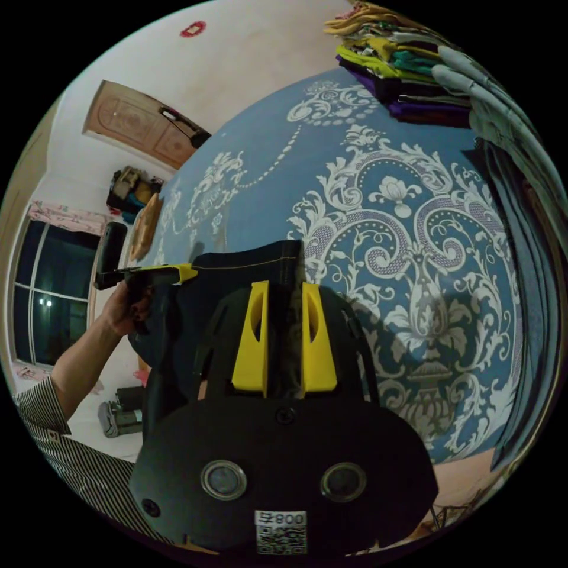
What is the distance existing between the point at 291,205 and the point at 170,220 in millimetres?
586

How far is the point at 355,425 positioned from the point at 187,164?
101.2 cm

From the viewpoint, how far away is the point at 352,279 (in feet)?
0.527

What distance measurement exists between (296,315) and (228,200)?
0.284m

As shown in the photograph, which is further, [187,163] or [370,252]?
[187,163]

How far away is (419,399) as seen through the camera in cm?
10.4

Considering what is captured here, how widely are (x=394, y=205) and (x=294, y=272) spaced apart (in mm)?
138

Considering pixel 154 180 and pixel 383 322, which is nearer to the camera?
pixel 383 322

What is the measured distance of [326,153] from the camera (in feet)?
0.646

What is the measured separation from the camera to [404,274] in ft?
0.438

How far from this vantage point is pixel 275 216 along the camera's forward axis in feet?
0.755

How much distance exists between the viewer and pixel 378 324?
141mm

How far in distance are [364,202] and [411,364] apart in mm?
175

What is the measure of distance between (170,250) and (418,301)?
2.055 feet

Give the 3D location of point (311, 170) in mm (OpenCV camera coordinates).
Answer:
(37, -177, 206)

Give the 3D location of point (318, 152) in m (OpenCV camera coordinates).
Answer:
(0.050, -0.217, 0.205)

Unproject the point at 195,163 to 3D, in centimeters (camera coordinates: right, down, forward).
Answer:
(-38.2, -53.8, 51.8)

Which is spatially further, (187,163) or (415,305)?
(187,163)

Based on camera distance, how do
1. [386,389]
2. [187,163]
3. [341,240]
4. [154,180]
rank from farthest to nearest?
[154,180] > [187,163] > [341,240] > [386,389]

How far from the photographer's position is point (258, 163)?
0.280m

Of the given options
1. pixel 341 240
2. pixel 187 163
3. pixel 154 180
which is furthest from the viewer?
pixel 154 180

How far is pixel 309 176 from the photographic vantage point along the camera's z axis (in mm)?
207

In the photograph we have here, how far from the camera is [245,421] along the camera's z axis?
43 millimetres
